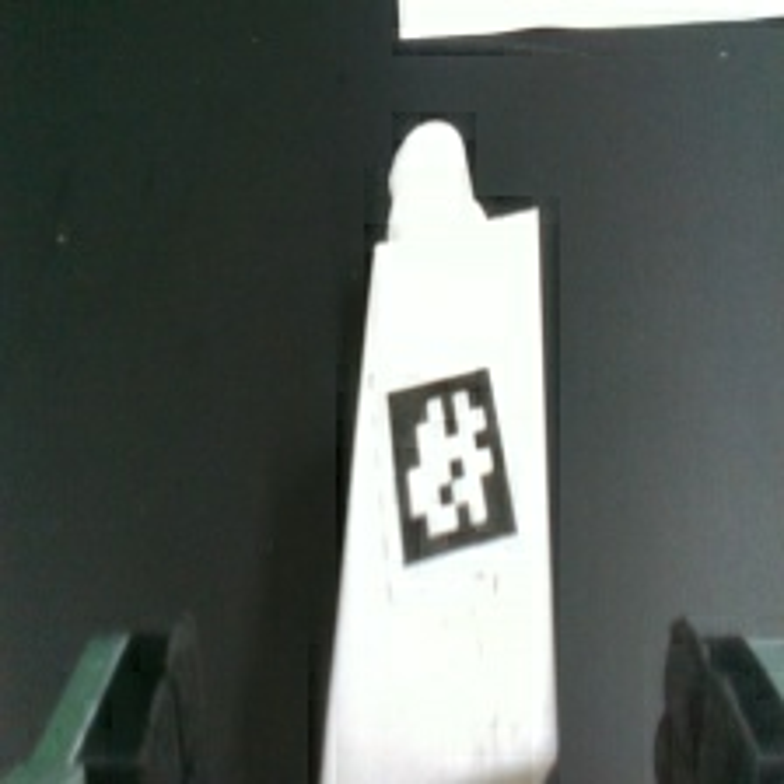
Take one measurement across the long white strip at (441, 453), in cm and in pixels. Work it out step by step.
True size ≈ 3.6 cm
Edge pixels: (355, 453), (544, 453)
Size in the image = 544 − 355 = 189 px
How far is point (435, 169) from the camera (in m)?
0.137
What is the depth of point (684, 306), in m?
0.157
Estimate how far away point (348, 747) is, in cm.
9.0
